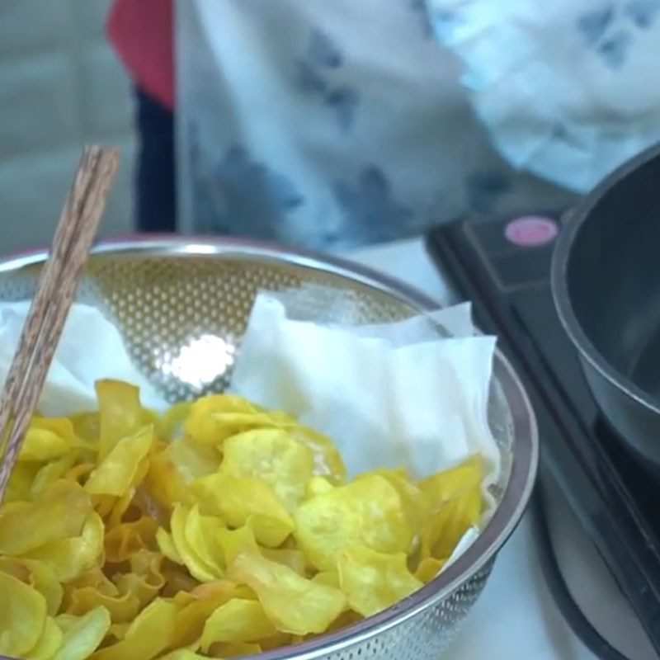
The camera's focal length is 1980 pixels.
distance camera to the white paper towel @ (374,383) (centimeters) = 104
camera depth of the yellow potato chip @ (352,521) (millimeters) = 959
